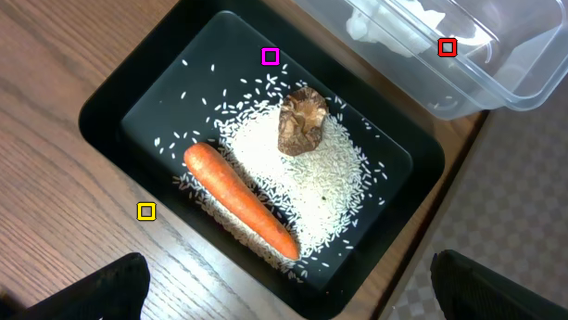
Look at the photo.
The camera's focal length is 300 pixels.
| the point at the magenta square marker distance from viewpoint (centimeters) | 30 |
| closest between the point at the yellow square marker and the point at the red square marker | point at the red square marker |
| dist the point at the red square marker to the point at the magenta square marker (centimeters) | 16 |
